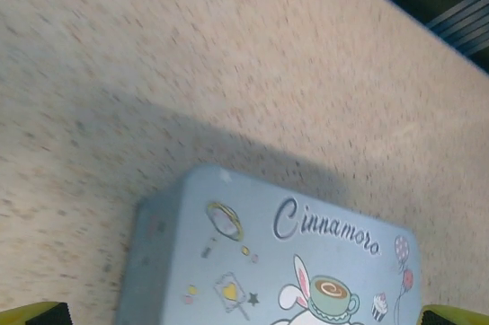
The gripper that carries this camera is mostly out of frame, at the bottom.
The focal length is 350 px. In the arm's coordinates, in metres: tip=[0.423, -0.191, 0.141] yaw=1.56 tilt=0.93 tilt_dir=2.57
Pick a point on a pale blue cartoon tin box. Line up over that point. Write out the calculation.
Pale blue cartoon tin box: pixel (271, 297)
Going straight down, the gripper lands at: (163, 311)
Error right in the image ≈ 0.051 m
Error up in the image ≈ 0.006 m
Image right, in the arm's axes = (cos(yaw), sin(yaw)) = (cos(1.56), sin(1.56)) = (0.011, 1.000)
Image up, in the arm's axes = (-sin(yaw), cos(yaw)) = (-1.000, 0.011)
Move = error right · image right + error up · image up = 0.051 · (0.011, 1.000) + 0.006 · (-1.000, 0.011) = (-0.005, 0.051) m
Target = tip + move = (0.423, -0.191) + (-0.005, 0.051) = (0.418, -0.140) m
Distance to move = √((-0.005)² + 0.051²) = 0.051 m
Already lined up (within 0.02 m)? 0.051 ≥ 0.02, so no
